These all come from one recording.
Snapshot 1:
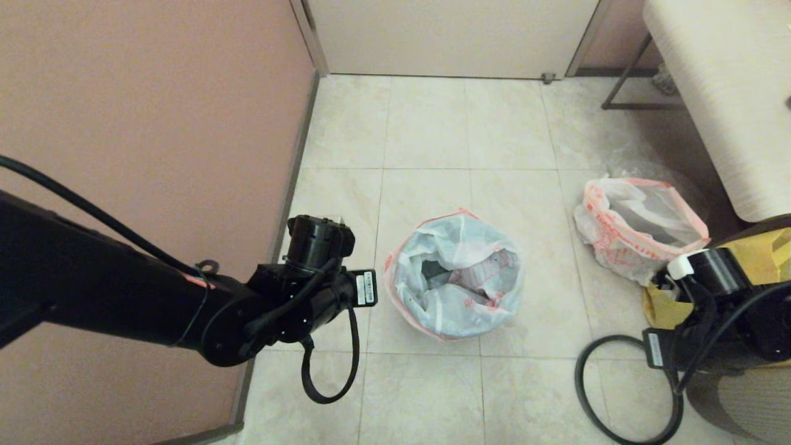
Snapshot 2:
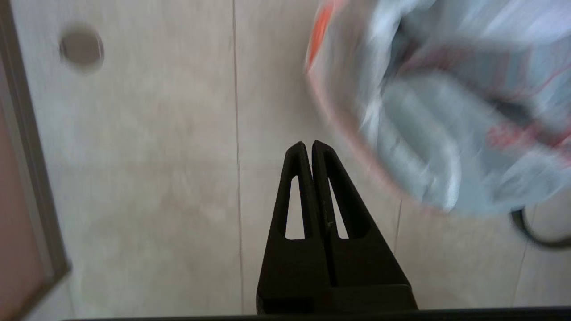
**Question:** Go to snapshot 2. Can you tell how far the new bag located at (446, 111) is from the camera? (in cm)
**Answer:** 27

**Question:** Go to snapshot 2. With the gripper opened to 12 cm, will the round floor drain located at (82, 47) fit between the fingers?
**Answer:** yes

